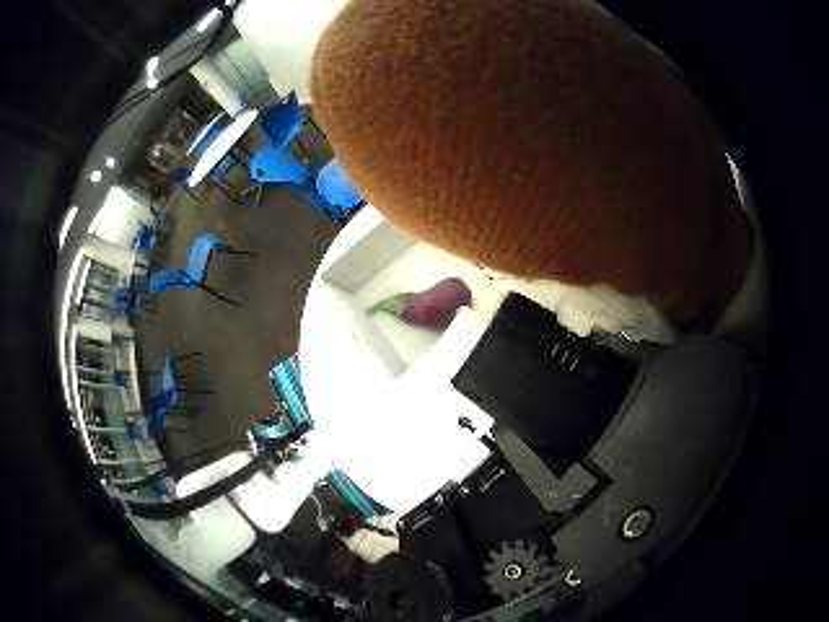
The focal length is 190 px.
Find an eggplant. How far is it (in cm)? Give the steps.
Position in the image: (431, 307)
Endpoints: (417, 293), (427, 328)
Size in the image = √((427 − 417)² + (328 − 293)²) = 36 px
Physical size ≈ 7.3 cm
Depth = focal length × physical size / size in the image = 190 × 7.3 / 36 = 38.5 cm
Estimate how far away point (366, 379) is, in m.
0.445
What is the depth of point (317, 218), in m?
1.557
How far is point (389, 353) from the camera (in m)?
0.377
